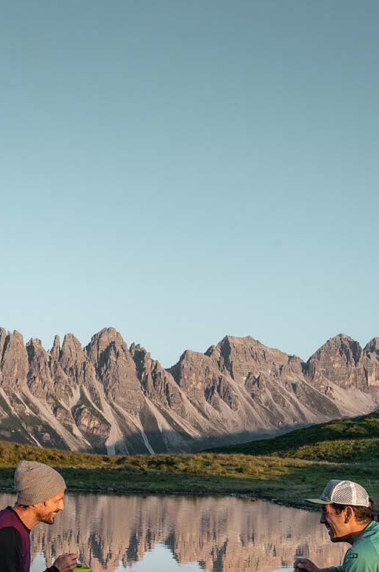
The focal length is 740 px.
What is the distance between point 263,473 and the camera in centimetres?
7784

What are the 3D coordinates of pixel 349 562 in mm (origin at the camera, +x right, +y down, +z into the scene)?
(1994, 3471, 9114)

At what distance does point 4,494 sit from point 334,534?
157ft

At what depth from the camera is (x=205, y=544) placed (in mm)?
29872

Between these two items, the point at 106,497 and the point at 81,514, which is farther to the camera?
the point at 106,497

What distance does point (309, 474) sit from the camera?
74.9 meters

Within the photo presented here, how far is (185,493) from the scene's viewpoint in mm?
61727

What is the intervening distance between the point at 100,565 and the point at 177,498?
3472 centimetres

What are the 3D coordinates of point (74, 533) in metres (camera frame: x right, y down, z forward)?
(-4.75, 10.29, 29.87)

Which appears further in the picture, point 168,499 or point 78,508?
point 168,499

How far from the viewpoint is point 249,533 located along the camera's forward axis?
113 ft

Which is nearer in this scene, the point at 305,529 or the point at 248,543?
the point at 248,543

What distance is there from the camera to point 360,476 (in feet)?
228

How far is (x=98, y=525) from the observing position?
112ft

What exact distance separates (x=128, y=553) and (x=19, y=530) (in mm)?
17178

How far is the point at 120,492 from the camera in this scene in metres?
59.0

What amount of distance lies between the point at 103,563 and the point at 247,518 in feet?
65.2

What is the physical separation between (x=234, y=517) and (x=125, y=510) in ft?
21.2

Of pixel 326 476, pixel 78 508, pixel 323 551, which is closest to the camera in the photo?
pixel 323 551

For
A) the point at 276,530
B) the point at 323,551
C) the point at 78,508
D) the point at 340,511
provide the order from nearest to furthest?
1. the point at 340,511
2. the point at 323,551
3. the point at 276,530
4. the point at 78,508

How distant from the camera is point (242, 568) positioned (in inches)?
952

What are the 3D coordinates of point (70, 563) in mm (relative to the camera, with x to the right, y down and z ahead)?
(-1680, 3945, 10212)

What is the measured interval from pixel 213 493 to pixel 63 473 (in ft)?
50.8
